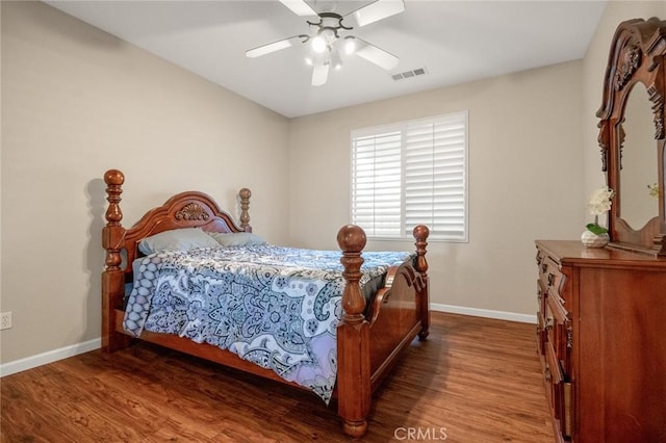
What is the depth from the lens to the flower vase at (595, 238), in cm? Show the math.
Edge pixels: (580, 235), (608, 241)
Real size across the view ≈ 15.3 cm
Size in the image = √((608 − 580)² + (241 − 235)²) = 29 px
Focal length ≈ 310 px
Depth = focal length × real size / size in the image = 310 × 15.3 / 29 = 163.6 cm
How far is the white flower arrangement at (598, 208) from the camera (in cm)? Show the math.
Edge pixels: (603, 187), (596, 234)
Real size across the view ≈ 27.9 cm
Size in the image = √((603 − 596)² + (234 − 187)²) = 48 px
Depth = focal length × real size / size in the image = 310 × 27.9 / 48 = 180.2 cm
